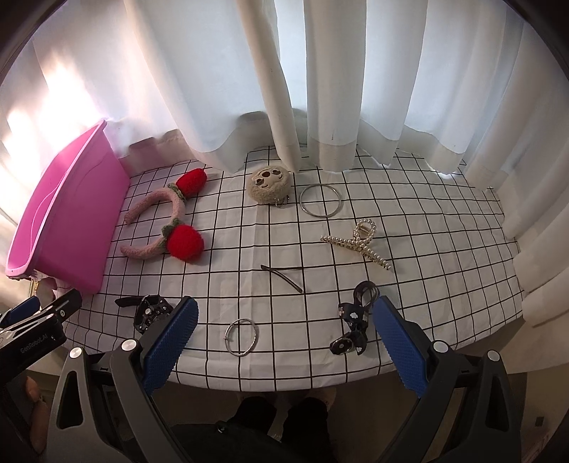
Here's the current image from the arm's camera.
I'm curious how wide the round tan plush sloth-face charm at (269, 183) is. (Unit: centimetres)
Probably around 7.2 centimetres.
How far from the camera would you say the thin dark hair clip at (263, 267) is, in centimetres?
Somewhere near 31.5 centimetres.
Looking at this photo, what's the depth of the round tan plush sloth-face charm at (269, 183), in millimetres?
About 351 millimetres from the camera.
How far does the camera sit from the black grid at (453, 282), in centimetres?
The black grid at (453, 282) sits about 28.2 centimetres away.
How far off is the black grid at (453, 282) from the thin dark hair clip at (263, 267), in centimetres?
Around 31.4 centimetres.
